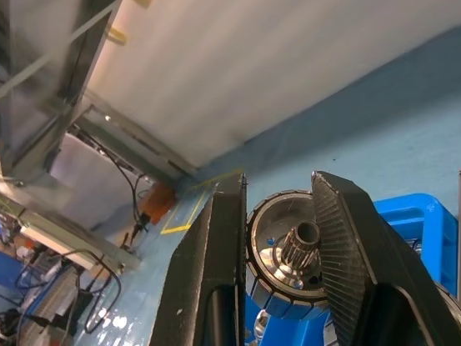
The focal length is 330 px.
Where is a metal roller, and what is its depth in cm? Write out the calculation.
Pixel: (283, 275)
Edge pixels: (274, 194), (289, 318)
Apparent size = sqrt((289 - 274)^2 + (318 - 194)^2) = 125 px
Real size: about 3.5 cm
Distance from the camera = focal length * real size / apparent size = 330 * 3.5 / 125 = 9.2 cm
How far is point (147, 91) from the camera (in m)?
0.893
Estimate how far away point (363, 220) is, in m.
0.071
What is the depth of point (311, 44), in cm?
65.7
